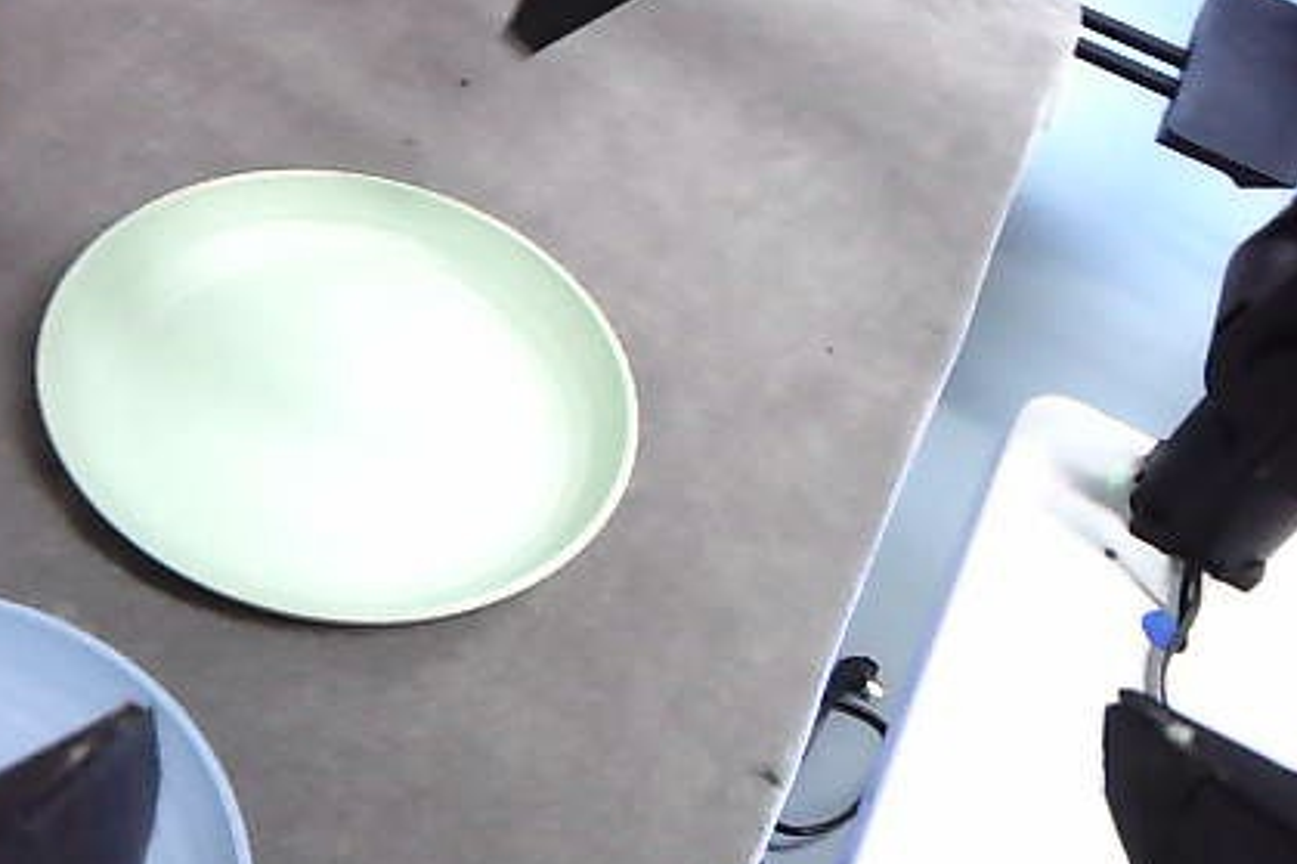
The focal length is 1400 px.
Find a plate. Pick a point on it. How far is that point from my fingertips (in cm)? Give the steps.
Where the fingertips would meet: pixel (632, 744), depth ≈ 13.3 cm
Plate: pixel (323, 382), depth ≈ 50.3 cm
Forward = object depth − fingertip depth = 50.3 − 13.3 = 37.0 cm
Right of the fingertips ≈ -11.1 cm
Down from the fingertips ≈ -5.5 cm
Total distance = √(forward² + right² + down²) = √(37.0² + (-11.1)² + (-5.5)²) = 39.0 cm
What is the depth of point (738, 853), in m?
0.437
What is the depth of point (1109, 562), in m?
0.565
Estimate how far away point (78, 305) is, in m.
0.475
